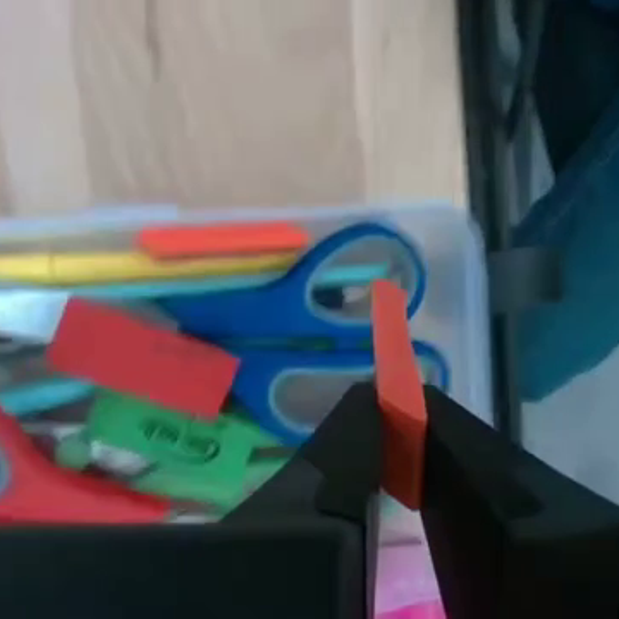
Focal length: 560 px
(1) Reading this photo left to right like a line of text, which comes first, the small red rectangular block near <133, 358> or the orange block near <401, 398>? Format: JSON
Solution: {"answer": "the small red rectangular block"}
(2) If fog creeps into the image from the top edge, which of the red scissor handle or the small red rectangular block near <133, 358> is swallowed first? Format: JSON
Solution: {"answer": "the small red rectangular block"}
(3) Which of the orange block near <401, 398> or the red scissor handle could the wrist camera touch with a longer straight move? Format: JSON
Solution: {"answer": "the red scissor handle"}
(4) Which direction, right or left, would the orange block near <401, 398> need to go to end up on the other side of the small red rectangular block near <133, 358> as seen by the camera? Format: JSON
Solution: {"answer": "left"}
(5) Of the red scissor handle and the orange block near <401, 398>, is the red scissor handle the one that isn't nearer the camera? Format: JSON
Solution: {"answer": "yes"}
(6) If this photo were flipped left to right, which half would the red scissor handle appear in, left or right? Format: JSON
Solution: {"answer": "right"}
